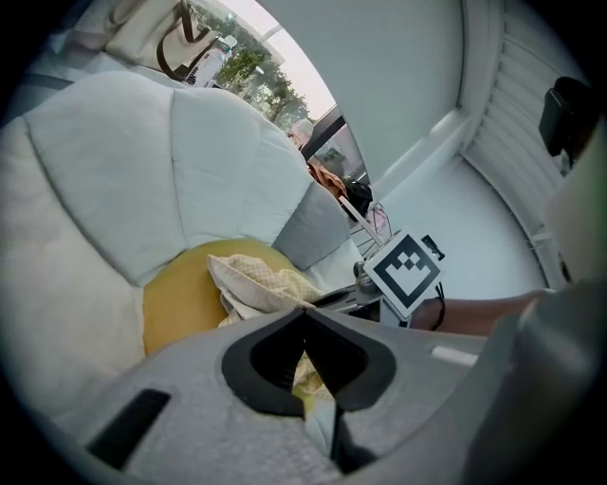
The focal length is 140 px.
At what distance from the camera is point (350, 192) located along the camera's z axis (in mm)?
1185

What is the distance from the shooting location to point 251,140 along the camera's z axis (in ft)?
0.998

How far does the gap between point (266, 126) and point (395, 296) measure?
48.7 centimetres

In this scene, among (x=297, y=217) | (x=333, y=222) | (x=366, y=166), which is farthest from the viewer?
(x=366, y=166)

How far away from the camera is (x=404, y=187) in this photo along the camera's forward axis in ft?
4.783

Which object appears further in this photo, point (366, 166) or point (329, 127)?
point (366, 166)

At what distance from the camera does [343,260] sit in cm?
50.7

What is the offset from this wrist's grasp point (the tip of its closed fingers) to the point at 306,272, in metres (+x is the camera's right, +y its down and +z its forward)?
(0.003, 0.059, 0.356)

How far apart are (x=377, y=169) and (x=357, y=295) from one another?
4.954 ft

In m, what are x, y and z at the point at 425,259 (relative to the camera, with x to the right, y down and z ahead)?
(0.118, 0.020, 0.114)

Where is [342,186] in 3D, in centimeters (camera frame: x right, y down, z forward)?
(30.2, -40.3, 104.3)

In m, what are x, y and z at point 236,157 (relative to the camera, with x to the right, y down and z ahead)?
(-0.150, -0.182, 0.281)

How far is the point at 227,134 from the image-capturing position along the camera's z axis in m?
0.249

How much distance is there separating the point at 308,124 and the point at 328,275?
62.4cm

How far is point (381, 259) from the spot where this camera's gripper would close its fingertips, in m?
0.076

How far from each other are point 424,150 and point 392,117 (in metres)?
0.790

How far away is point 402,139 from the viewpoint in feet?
3.481

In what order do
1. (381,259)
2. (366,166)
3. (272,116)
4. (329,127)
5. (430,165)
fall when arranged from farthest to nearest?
1. (430,165)
2. (366,166)
3. (272,116)
4. (329,127)
5. (381,259)

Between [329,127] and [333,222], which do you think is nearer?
[333,222]

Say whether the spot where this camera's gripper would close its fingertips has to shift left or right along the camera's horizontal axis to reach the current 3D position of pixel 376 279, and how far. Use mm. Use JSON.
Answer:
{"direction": "right", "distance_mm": 59}

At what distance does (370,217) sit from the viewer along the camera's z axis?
4.246 feet

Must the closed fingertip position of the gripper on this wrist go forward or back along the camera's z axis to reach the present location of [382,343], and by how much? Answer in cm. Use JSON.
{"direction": "back", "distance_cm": 5.4}

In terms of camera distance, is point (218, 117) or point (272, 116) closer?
point (218, 117)

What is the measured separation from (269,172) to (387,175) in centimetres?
155.7

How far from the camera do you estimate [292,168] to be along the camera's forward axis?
0.412 meters

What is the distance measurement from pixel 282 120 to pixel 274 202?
2.899 ft

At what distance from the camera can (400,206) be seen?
7.042 feet
